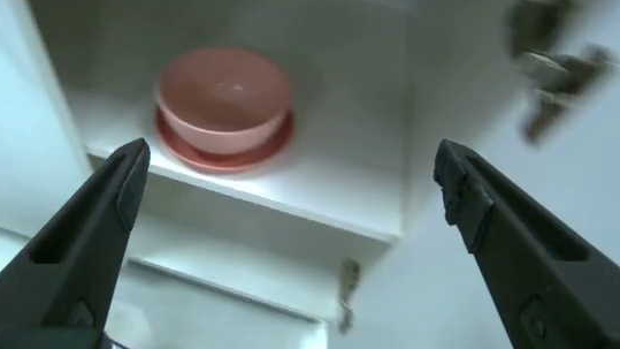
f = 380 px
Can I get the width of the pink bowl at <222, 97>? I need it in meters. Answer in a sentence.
The breadth of the pink bowl at <222, 97> is about 0.138 metres.
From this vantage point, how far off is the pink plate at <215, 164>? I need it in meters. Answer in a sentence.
The scene depth at the pink plate at <215, 164> is 0.402 metres.
